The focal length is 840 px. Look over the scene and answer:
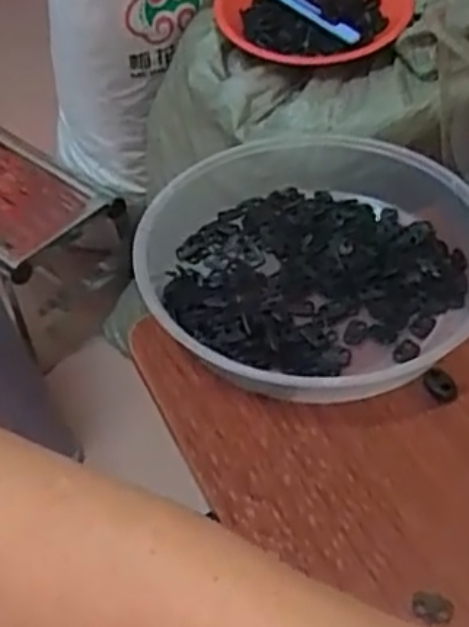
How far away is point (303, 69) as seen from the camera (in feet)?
2.646

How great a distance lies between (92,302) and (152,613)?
987 millimetres

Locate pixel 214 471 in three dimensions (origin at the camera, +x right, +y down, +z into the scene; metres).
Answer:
(-0.011, 0.088, 0.473)

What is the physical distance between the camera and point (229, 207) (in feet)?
2.026

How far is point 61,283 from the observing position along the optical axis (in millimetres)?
1232

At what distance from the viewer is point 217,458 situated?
47.7cm

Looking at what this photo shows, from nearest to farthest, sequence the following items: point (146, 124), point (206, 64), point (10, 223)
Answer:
1. point (206, 64)
2. point (146, 124)
3. point (10, 223)

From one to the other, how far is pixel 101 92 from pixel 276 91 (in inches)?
12.98

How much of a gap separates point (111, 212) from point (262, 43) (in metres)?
0.426

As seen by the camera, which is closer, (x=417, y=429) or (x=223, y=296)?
(x=417, y=429)

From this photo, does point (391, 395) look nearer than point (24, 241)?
Yes

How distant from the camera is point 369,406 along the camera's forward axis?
19.37 inches

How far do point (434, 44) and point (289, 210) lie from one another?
0.990 ft

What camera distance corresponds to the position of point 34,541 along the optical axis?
0.290 metres

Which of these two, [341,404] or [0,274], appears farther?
[0,274]

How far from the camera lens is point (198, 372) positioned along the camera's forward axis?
509mm

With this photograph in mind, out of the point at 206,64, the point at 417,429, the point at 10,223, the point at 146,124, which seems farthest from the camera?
the point at 10,223

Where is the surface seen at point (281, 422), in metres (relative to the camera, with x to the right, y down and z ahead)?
(0.027, 0.063, 0.488)

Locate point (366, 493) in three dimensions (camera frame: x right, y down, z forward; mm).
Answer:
(71, 96, 456)

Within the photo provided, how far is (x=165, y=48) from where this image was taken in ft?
3.160

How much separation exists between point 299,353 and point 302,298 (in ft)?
0.162

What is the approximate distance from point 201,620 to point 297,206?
378 millimetres

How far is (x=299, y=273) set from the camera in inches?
22.12
